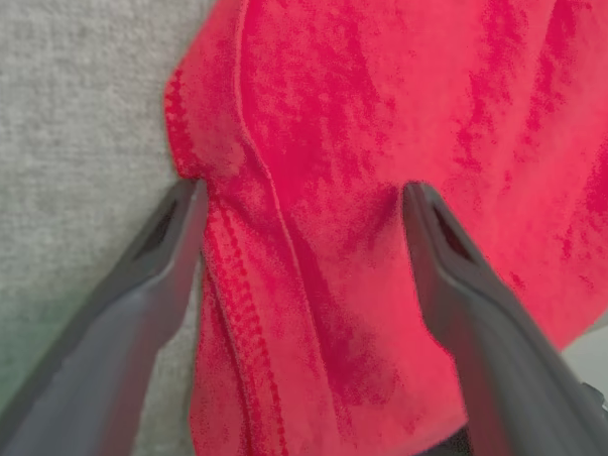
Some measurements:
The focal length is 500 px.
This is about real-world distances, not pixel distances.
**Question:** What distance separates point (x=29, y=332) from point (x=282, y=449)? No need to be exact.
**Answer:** Around 5 centimetres, point to point.

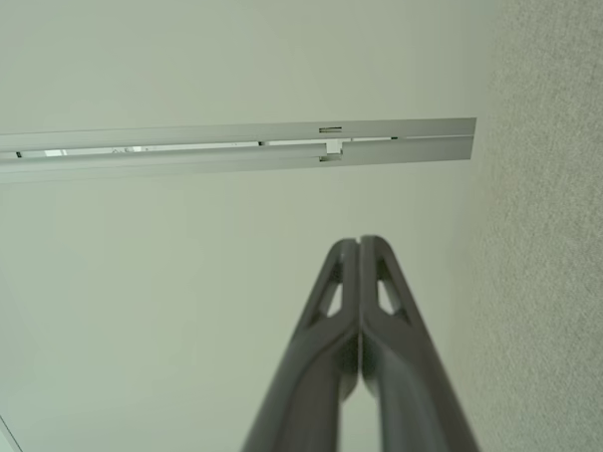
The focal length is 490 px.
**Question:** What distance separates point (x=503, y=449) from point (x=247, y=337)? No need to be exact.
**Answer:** Around 69 centimetres, point to point.

